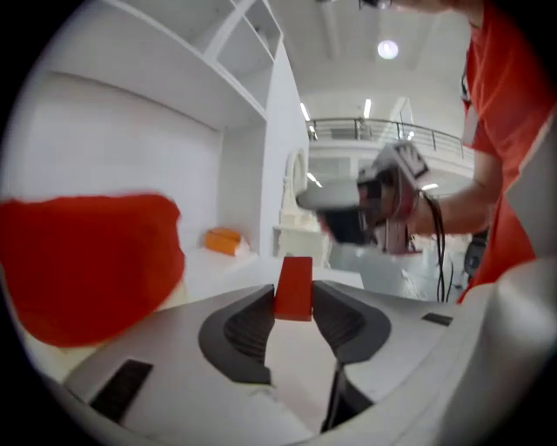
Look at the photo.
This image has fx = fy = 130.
Please estimate how far the surface at (172, 223) lies from the surface at (206, 185). [inches]
Answer:
roughly 18.1 in
the red block located at (293, 286) further from lens than the surface at (385, 278)
Reply YES or NO.
Answer:
NO
Is the surface at (395, 198) at less than 1.7 in from the camera? Reply YES or NO.
Answer:
NO
